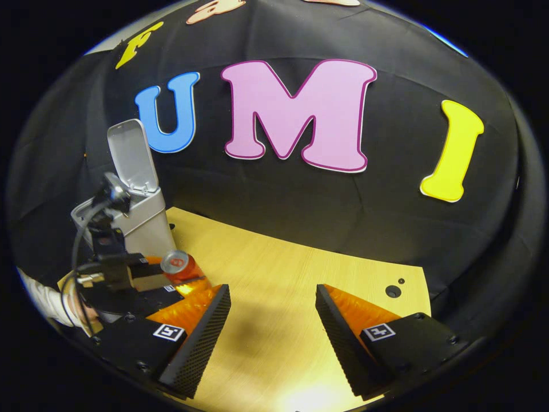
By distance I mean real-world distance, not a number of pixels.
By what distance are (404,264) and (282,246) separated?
486mm

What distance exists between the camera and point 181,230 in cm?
70.1

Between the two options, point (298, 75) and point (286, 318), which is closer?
point (298, 75)

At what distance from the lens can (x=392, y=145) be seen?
1.121ft

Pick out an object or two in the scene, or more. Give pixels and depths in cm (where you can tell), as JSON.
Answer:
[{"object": "can", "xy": [178, 264]}, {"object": "wooden desktop", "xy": [278, 320], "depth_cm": 37.8}, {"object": "bin", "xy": [144, 220], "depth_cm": 33.6}]

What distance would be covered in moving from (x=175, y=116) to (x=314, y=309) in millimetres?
778

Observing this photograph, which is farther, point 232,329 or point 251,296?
point 251,296

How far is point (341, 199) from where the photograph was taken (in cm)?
47.9

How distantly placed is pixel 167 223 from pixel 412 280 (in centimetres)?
81.7

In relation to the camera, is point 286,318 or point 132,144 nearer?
point 132,144

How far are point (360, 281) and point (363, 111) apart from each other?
1.796 ft

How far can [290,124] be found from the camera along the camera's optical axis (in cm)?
40.1

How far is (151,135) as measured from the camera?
0.523 metres

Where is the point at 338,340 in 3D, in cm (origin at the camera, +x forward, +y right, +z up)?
(7.6, 3.9, -9.1)

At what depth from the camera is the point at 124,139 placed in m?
0.308

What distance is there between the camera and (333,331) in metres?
0.085

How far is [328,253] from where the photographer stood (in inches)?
24.54

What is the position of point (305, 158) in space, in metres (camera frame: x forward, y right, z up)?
(0.442, 0.079, 0.137)
